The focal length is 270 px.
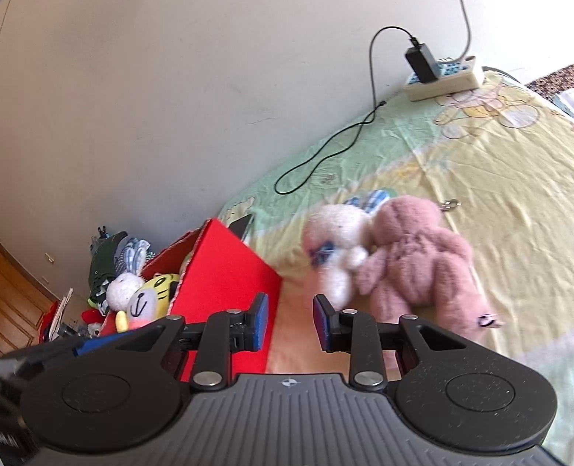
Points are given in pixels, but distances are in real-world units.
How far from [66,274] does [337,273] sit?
1.932 m

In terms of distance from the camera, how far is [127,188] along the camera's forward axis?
0.821 meters

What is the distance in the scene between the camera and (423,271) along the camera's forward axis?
0.188 meters

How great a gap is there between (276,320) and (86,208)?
103.6 cm

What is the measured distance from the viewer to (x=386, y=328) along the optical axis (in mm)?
91

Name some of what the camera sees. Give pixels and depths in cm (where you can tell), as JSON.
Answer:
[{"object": "box", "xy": [230, 269], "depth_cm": 29.8}, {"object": "white rabbit plush", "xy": [123, 289], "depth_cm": 37.5}, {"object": "small keyring", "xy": [451, 203]}]

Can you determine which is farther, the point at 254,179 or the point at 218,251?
the point at 254,179

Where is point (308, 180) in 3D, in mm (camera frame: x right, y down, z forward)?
(41, -101, 522)

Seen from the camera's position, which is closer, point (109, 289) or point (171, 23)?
point (109, 289)

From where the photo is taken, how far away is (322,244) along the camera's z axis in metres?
0.268

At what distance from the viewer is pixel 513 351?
5.11 inches

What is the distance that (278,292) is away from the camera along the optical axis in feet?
1.160

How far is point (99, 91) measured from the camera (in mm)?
581

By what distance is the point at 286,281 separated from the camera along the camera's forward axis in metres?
0.362

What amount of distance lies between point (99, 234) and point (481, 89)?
4.521ft

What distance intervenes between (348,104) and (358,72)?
0.265ft

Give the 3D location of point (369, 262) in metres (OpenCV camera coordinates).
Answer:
(0.070, 0.025, 0.225)

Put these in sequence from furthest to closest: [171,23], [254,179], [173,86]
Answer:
[254,179] → [173,86] → [171,23]
